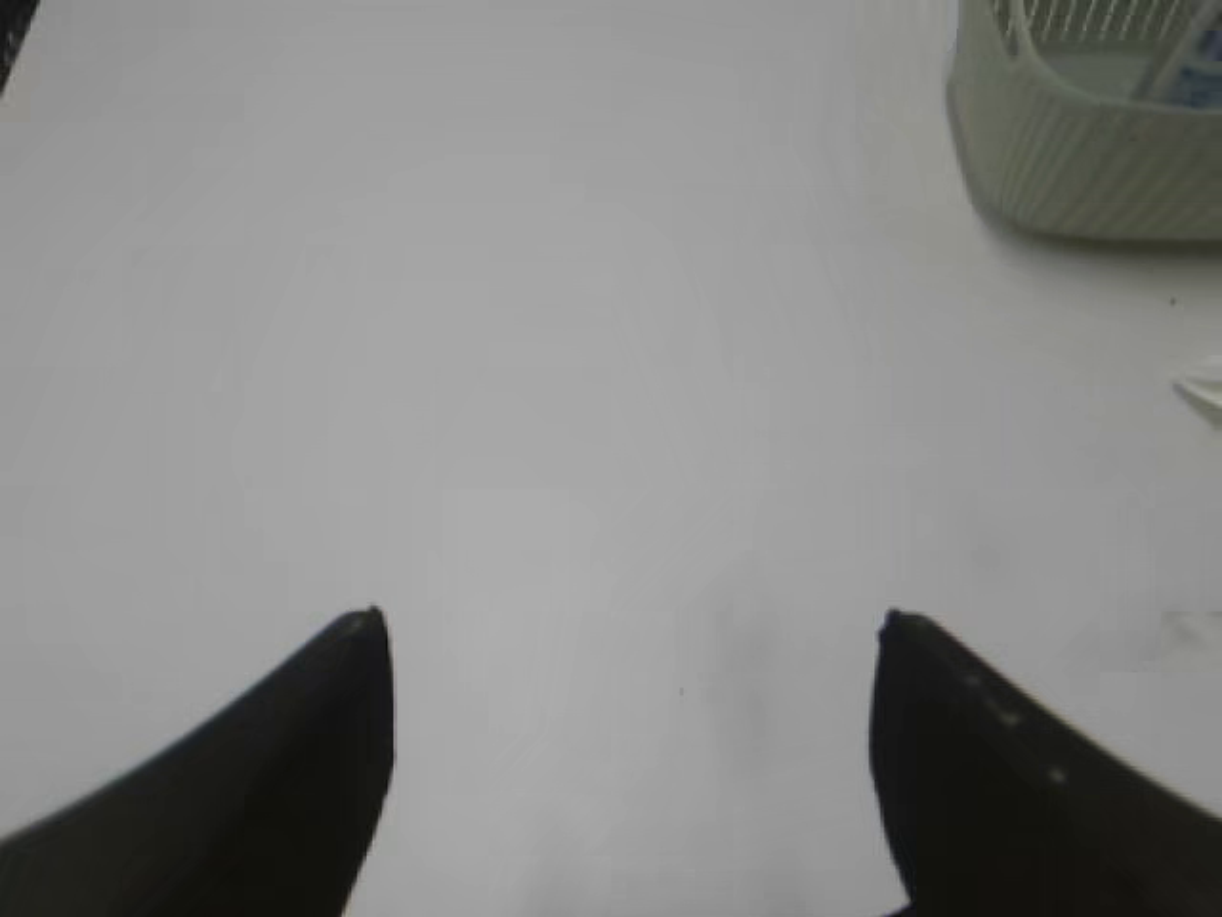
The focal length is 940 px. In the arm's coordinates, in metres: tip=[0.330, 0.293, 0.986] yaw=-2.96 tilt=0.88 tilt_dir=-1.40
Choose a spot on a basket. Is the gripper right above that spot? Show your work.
Basket: pixel (1070, 161)
Where the gripper would land: (603, 861)
Gap right in the image ≈ 0.202 m
Gap up in the image ≈ 0.282 m
Image right, in the arm's axes = (cos(yaw), sin(yaw)) = (cos(-2.96), sin(-2.96)) = (-0.984, -0.181)
Image up, in the arm's axes = (-sin(yaw), cos(yaw)) = (0.181, -0.984)
Move = gap right × image right + gap up × image up = 0.202 × (-0.984, -0.181) + 0.282 × (0.181, -0.984) = (-0.148, -0.314) m
Target = tip + move = (0.330, 0.293) + (-0.148, -0.314) = (0.182, -0.021) m
Distance to move = √((-0.148)² + (-0.314)²) = 0.347 m
Lined up (within 0.02 m)? 0.347 ≥ 0.02, so no
